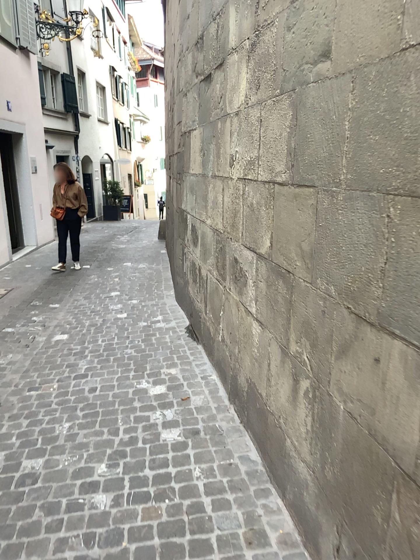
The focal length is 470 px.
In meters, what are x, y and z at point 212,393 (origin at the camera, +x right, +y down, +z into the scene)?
(0.02, 0.78, 3.03)

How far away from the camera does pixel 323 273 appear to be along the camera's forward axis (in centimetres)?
161

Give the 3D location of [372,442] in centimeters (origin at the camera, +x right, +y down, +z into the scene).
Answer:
(46, 47, 132)

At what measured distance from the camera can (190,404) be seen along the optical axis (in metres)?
2.90

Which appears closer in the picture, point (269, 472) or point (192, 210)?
point (269, 472)

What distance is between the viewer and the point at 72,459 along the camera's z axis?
2400mm

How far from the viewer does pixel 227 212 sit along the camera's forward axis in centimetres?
287

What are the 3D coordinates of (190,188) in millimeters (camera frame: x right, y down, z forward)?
(-161, -735, 4012)

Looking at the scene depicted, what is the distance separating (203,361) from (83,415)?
3.39 feet

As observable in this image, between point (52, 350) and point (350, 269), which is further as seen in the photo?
point (52, 350)

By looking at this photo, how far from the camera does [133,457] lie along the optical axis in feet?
7.88

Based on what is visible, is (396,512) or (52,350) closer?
(396,512)

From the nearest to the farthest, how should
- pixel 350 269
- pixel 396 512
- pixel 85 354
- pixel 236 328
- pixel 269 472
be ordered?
pixel 396 512 < pixel 350 269 < pixel 269 472 < pixel 236 328 < pixel 85 354

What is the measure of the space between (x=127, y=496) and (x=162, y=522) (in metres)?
0.24

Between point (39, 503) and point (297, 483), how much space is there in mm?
1149

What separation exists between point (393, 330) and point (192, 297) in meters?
2.97

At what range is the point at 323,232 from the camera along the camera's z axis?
161 centimetres

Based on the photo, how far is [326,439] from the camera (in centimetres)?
161

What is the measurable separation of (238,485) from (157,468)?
417mm

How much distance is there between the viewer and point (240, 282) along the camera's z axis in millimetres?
2631

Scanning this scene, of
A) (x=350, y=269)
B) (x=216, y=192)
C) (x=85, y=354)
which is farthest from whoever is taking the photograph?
(x=85, y=354)

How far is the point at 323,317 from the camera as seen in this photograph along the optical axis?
161 cm

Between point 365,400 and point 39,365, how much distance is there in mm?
2866
